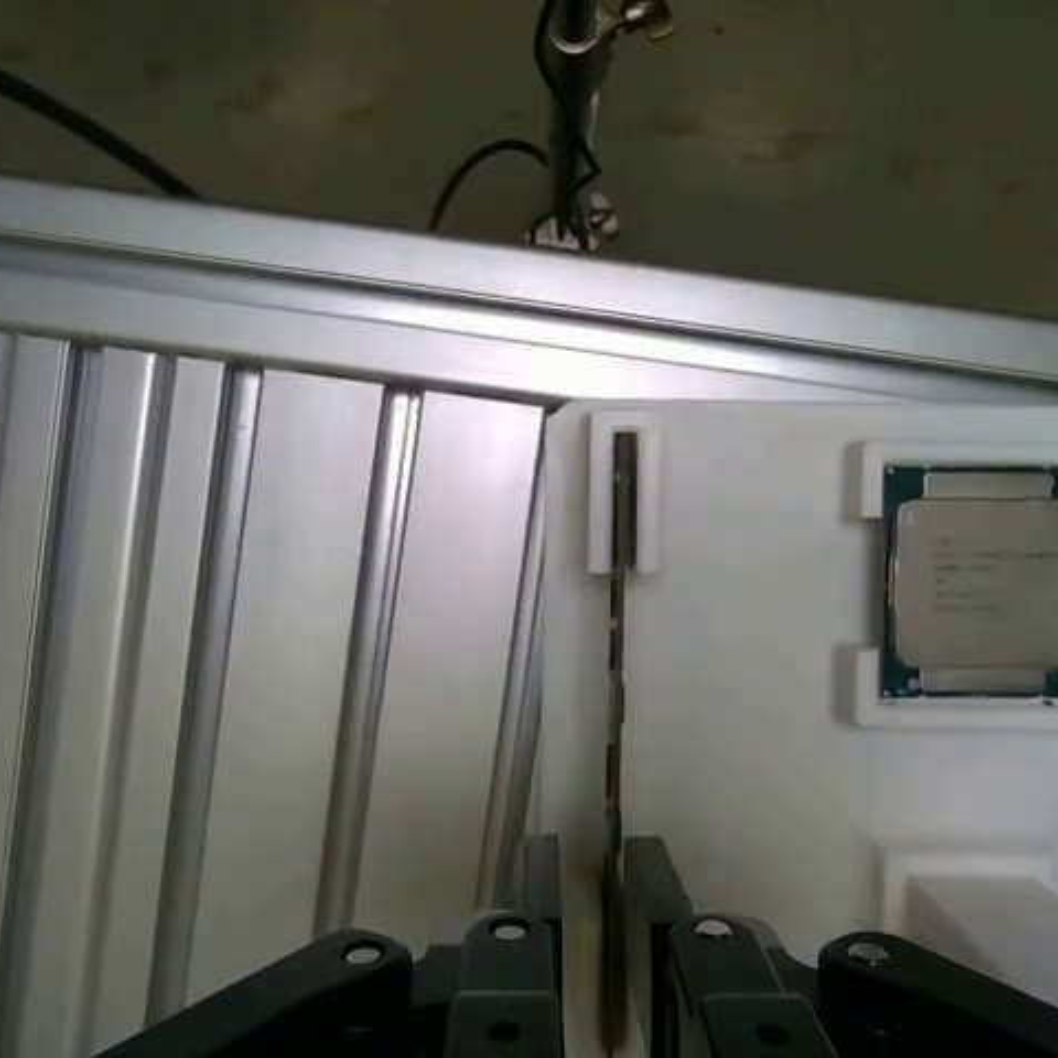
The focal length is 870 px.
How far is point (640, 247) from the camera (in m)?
1.053
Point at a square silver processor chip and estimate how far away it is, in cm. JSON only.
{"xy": [988, 571], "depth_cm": 19.0}
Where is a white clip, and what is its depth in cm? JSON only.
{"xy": [607, 424], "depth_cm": 18.0}
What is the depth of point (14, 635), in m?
0.211
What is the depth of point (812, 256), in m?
1.053
